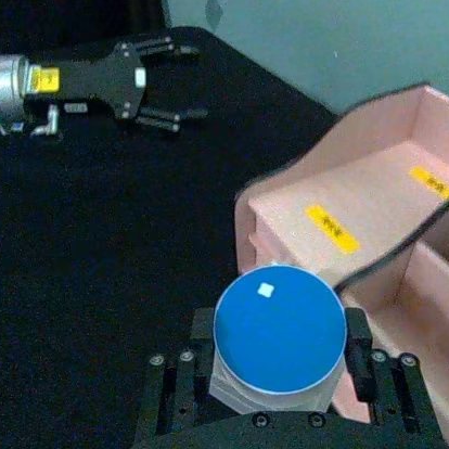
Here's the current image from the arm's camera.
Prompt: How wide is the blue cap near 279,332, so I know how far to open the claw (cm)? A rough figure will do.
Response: 5

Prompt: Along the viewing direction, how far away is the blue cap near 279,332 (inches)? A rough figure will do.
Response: 6

